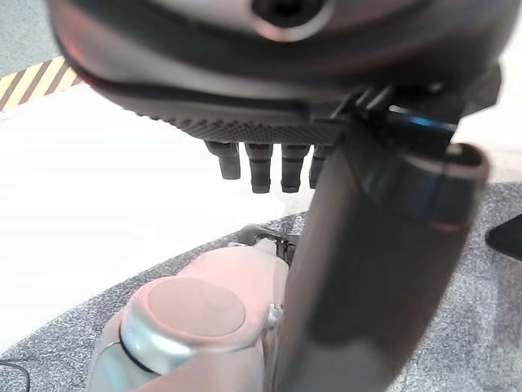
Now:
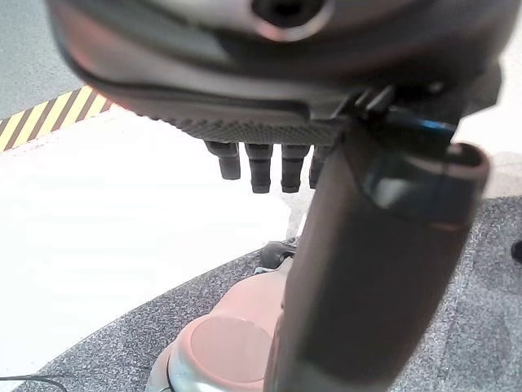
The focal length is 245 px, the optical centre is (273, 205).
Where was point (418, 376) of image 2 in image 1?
hidden
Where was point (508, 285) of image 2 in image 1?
[481, 271]
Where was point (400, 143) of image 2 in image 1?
on the gripper
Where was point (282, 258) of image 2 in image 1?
[258, 238]
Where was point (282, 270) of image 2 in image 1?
[254, 247]
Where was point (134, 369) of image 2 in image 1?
hidden
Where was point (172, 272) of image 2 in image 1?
[144, 254]
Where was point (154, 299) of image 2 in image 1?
[125, 281]
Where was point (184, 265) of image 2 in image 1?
[158, 246]
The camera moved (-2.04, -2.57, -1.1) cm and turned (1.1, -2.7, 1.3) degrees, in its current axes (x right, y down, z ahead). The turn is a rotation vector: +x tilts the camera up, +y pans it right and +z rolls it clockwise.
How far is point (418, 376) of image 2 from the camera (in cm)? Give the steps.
Same point in image 1: hidden, so can't triangulate
Depth by eye ~ 45.0 cm
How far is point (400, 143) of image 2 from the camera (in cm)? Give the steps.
Same point in image 1: it moves with the camera, so can't triangulate
Depth by eye ~ 5.2 cm
